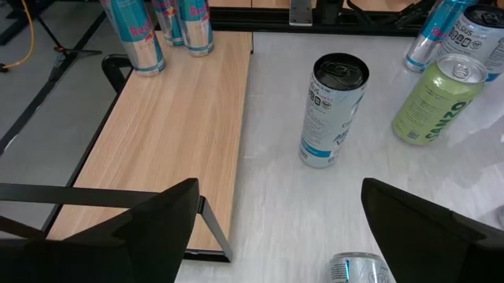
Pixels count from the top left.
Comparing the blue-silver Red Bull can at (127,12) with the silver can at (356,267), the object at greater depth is the blue-silver Red Bull can.
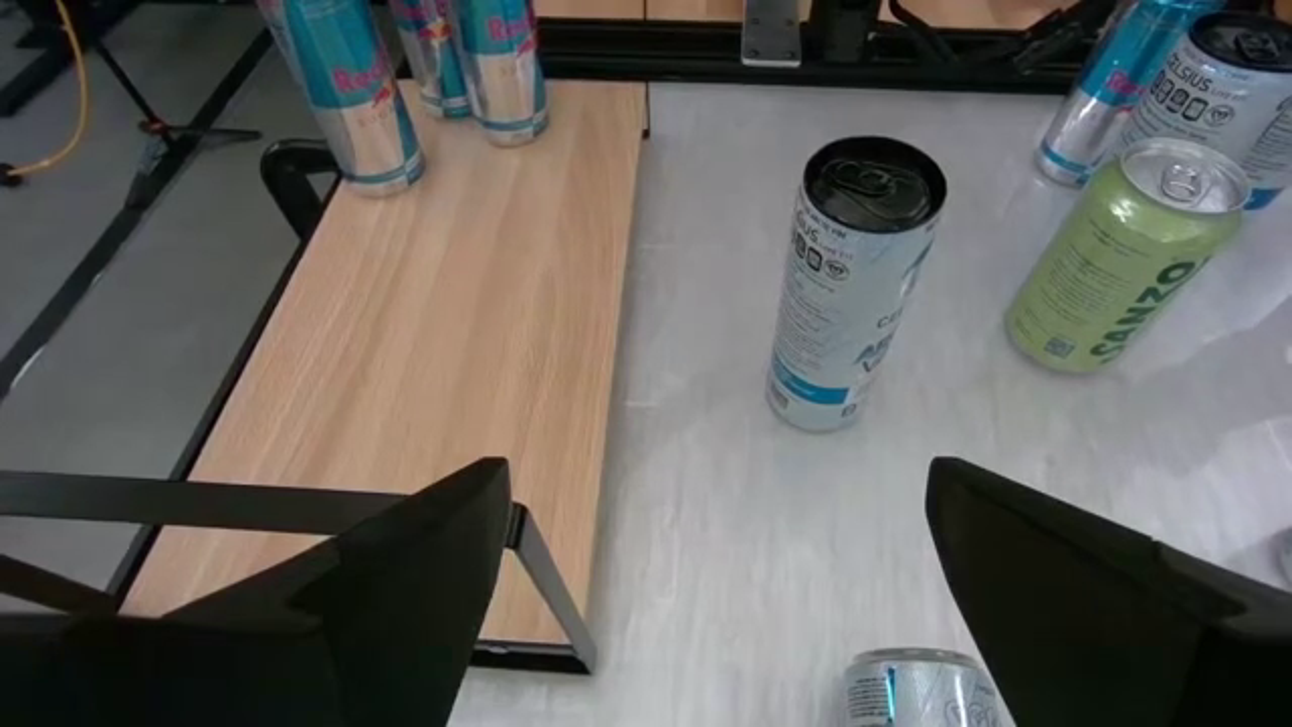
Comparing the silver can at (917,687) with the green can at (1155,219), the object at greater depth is the green can.
